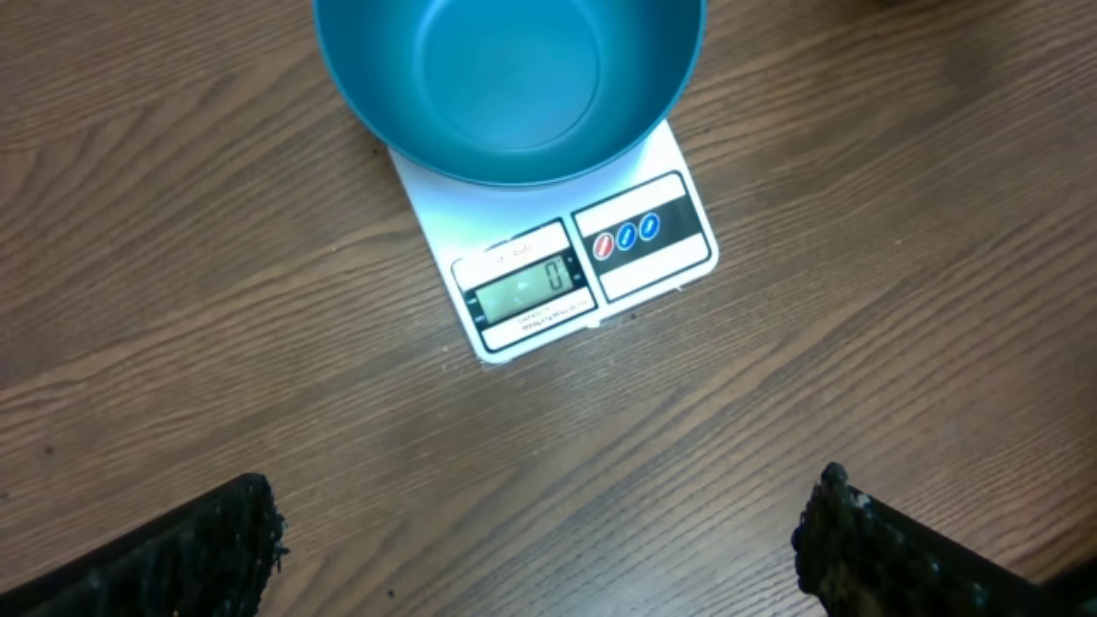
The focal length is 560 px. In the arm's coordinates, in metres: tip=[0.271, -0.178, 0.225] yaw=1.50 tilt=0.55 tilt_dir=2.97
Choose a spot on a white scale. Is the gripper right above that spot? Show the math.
White scale: pixel (557, 254)
Spot straight below the gripper: (522, 401)
Gap right in the picture ≈ 0.018 m
Gap up in the picture ≈ 0.083 m
Picture right, in the arm's axes = (cos(yaw), sin(yaw)) = (cos(1.50), sin(1.50)) = (0.071, 0.997)
Picture up, in the arm's axes = (-sin(yaw), cos(yaw)) = (-0.997, 0.071)
Move = gap right × picture right + gap up × picture up = 0.018 × (0.071, 0.997) + 0.083 × (-0.997, 0.071) = (-0.081, 0.024) m
New position = tip + move = (0.271, -0.178) + (-0.081, 0.024) = (0.190, -0.154) m
Length of the move = √((-0.081)² + 0.024²) = 0.084 m
Lined up (within 0.02 m)? 0.084 ≥ 0.02, so no
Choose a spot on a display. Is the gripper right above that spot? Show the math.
Display: pixel (523, 290)
Spot straight below the gripper: (522, 401)
Gap right in the picture ≈ 0.000 m
Gap up in the picture ≈ 0.063 m
Picture right, in the arm's axes = (cos(yaw), sin(yaw)) = (cos(1.50), sin(1.50)) = (0.071, 0.997)
Picture up, in the arm's axes = (-sin(yaw), cos(yaw)) = (-0.997, 0.071)
Move = gap right × picture right + gap up × picture up = 0.000 × (0.071, 0.997) + 0.063 × (-0.997, 0.071) = (-0.063, 0.004) m
New position = tip + move = (0.271, -0.178) + (-0.063, 0.004) = (0.208, -0.174) m
Length of the move = √((-0.063)² + 0.004²) = 0.063 m
Lined up (within 0.02 m)? 0.063 ≥ 0.02, so no
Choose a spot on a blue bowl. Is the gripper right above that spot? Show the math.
Blue bowl: pixel (511, 91)
Spot straight below the gripper: (522, 401)
Gap right in the picture ≈ -0.009 m
Gap up in the picture ≈ 0.173 m
Picture right, in the arm's axes = (cos(yaw), sin(yaw)) = (cos(1.50), sin(1.50)) = (0.071, 0.997)
Picture up, in the arm's axes = (-sin(yaw), cos(yaw)) = (-0.997, 0.071)
Move = gap right × picture right + gap up × picture up = -0.009 × (0.071, 0.997) + 0.173 × (-0.997, 0.071) = (-0.173, 0.003) m
New position = tip + move = (0.271, -0.178) + (-0.173, 0.003) = (0.098, -0.175) m
Length of the move = √((-0.173)² + 0.003²) = 0.173 m
Lined up (within 0.02 m)? 0.173 ≥ 0.02, so no
